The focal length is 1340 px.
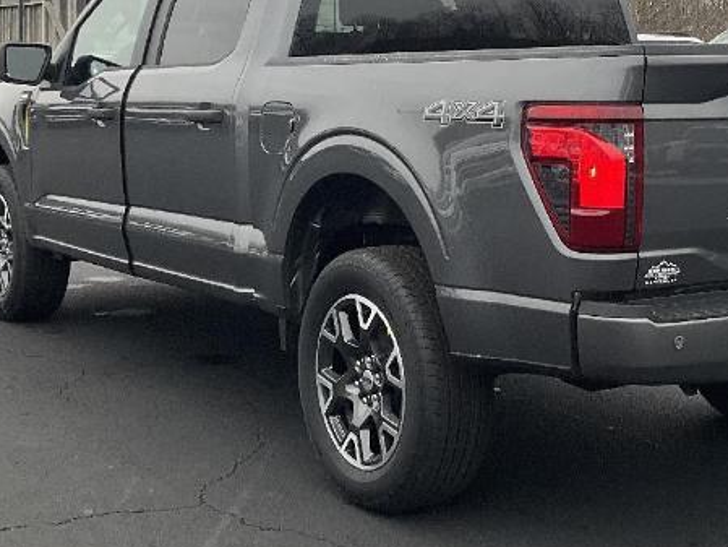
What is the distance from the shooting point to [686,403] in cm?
556

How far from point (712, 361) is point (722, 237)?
0.34m

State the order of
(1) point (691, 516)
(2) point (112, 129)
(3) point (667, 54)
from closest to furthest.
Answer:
(3) point (667, 54) → (1) point (691, 516) → (2) point (112, 129)

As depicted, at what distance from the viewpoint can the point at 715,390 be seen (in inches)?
200

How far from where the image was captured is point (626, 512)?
4.31 meters

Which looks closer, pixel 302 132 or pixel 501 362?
pixel 501 362

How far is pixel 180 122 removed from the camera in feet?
17.6

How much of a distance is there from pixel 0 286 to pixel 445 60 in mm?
4188

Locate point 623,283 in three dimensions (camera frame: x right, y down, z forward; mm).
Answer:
(683, 27, 3504)

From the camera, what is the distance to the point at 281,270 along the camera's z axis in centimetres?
473

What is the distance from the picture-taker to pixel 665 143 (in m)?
3.46

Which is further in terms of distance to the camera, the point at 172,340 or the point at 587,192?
the point at 172,340

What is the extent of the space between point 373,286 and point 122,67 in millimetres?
2342

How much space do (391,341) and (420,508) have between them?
519mm

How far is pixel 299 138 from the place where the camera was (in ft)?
15.0

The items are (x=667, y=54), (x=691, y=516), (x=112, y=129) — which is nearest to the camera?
(x=667, y=54)

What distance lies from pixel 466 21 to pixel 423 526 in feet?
6.81

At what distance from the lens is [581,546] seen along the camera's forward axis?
402 centimetres

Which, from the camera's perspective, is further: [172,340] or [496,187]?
[172,340]

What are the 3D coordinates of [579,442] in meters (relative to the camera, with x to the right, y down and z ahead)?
(0.81, 0.64, 5.06)

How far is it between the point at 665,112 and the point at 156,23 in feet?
9.82

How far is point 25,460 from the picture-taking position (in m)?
5.00

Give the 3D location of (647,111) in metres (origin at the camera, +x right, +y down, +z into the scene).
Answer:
(0.74, -0.42, 3.43)
